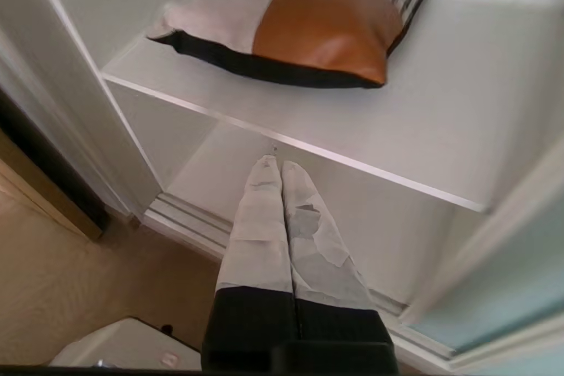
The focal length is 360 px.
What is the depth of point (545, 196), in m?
0.30
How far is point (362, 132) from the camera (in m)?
0.51
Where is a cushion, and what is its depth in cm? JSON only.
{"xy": [310, 38], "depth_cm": 47.6}
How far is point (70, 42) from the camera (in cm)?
62.9
